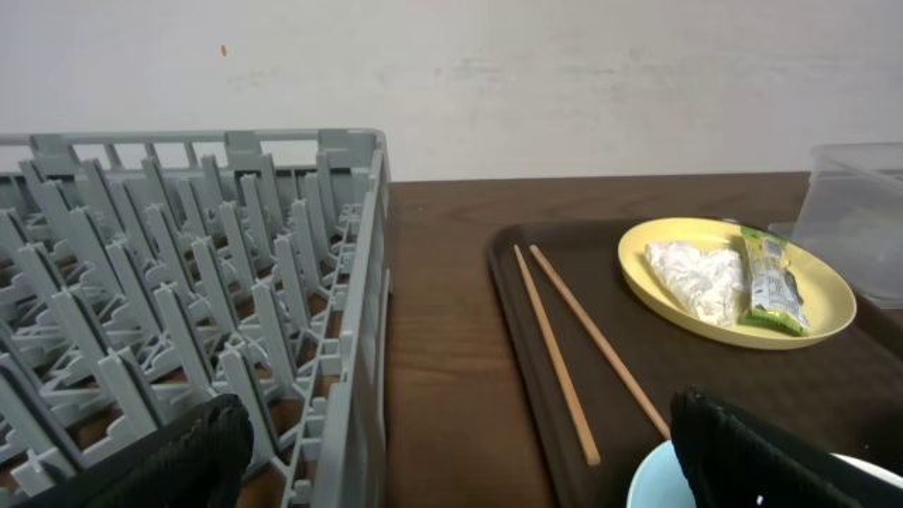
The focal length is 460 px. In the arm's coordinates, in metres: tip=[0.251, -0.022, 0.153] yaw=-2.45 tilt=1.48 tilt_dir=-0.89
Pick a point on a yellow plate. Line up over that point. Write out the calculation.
Yellow plate: at (828, 308)
Where the gripper would land: below the image
Error right in the image ≈ 0.308 m
Error up in the image ≈ 0.226 m
Image right, in the arm's axes = (cos(yaw), sin(yaw)) = (cos(-2.45), sin(-2.45)) = (-0.770, -0.638)
Image up, in the arm's axes = (-sin(yaw), cos(yaw)) = (0.638, -0.770)
Move = error right · image right + error up · image up = 0.308 · (-0.770, -0.638) + 0.226 · (0.638, -0.770) = (-0.093, -0.371) m
Goal = tip + move = (0.251, -0.022) + (-0.093, -0.371) = (0.158, -0.393) m
Length of the move = √((-0.093)² + (-0.371)²) = 0.382 m
Lined up already (within 0.02 m)? 0.382 ≥ 0.02, so no
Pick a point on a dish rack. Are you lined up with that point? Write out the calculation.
Dish rack: at (167, 254)
Where the gripper would land: below the image
Error right in the image ≈ -0.219 m
Error up in the image ≈ 0.237 m
Image right, in the arm's axes = (cos(yaw), sin(yaw)) = (cos(-2.45), sin(-2.45)) = (-0.770, -0.638)
Image up, in the arm's axes = (-sin(yaw), cos(yaw)) = (0.638, -0.770)
Move = error right · image right + error up · image up = -0.219 · (-0.770, -0.638) + 0.237 · (0.638, -0.770) = (0.320, -0.043) m
Goal = tip + move = (0.251, -0.022) + (0.320, -0.043) = (0.571, -0.065) m
Length of the move = √(0.320² + (-0.043)²) = 0.323 m
Lined up (within 0.02 m)? 0.323 ≥ 0.02, so no
